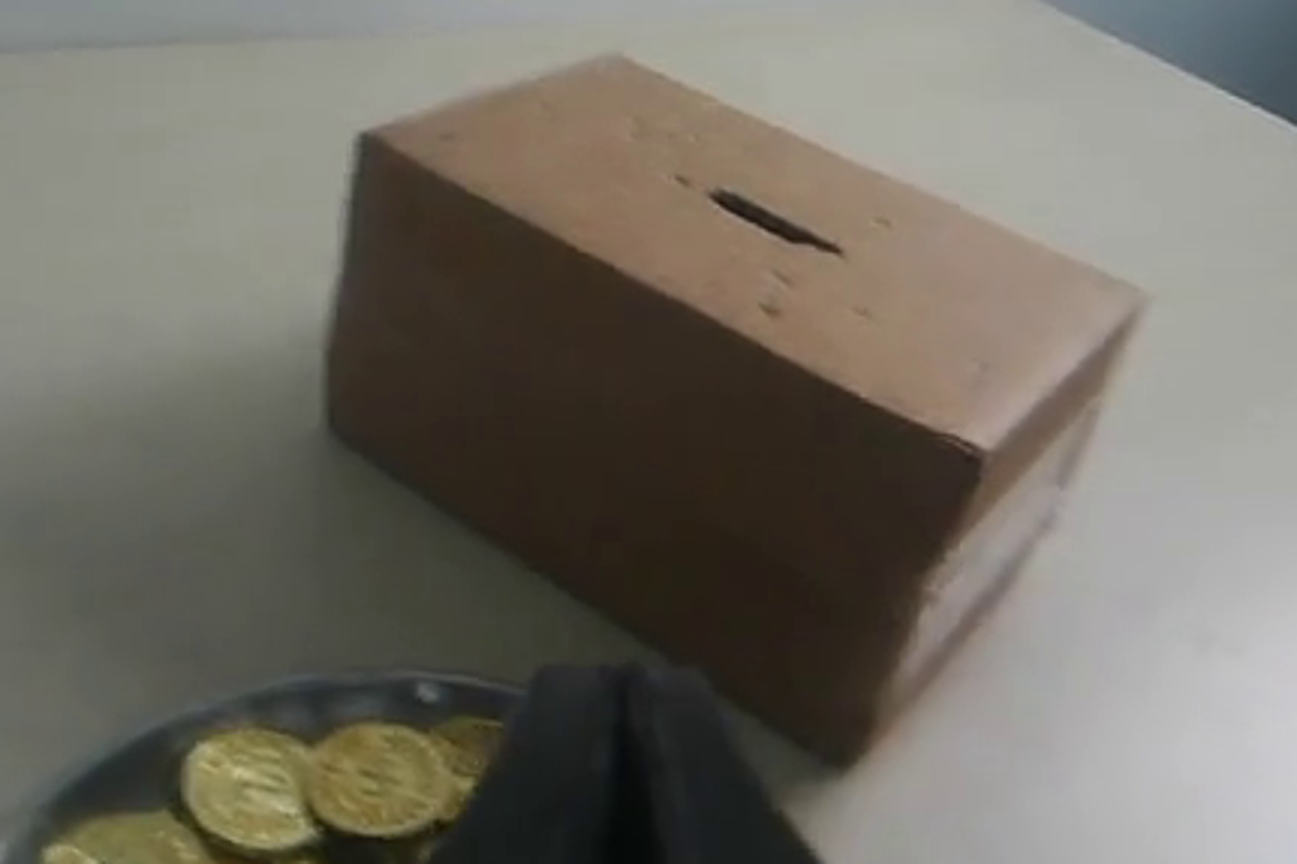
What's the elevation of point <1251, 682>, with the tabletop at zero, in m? 0.000
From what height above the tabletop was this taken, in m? 0.286
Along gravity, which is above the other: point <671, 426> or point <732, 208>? point <732, 208>
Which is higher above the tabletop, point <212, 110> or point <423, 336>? point <423, 336>
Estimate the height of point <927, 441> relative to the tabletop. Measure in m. 0.104
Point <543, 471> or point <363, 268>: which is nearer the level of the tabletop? point <543, 471>
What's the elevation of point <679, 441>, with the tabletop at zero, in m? 0.069
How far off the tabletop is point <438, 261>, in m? 0.083
